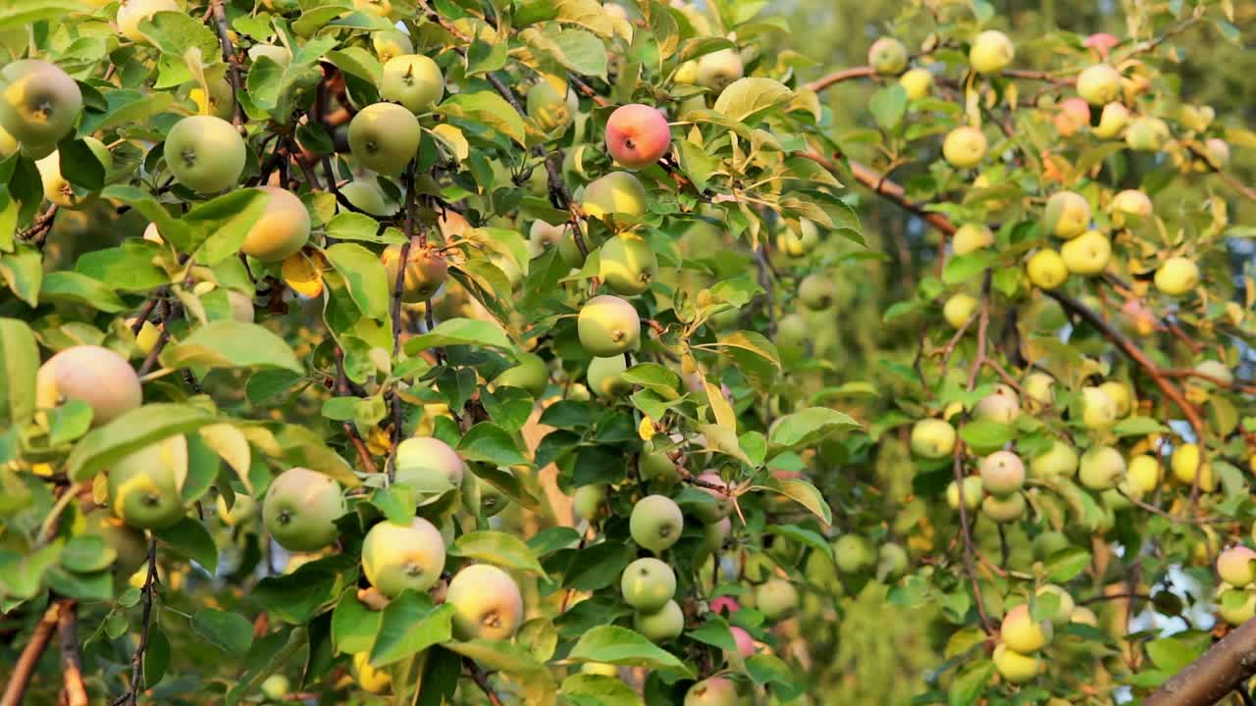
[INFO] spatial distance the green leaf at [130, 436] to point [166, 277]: 0.2 meters
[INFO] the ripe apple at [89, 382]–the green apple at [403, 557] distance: 0.2 meters
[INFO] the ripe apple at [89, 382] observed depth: 1.1 meters
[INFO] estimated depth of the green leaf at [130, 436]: 1.1 meters
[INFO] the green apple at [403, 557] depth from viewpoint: 1.2 meters
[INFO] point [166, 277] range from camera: 1.3 meters
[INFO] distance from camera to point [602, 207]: 1.6 meters
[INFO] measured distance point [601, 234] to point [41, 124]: 0.5 meters
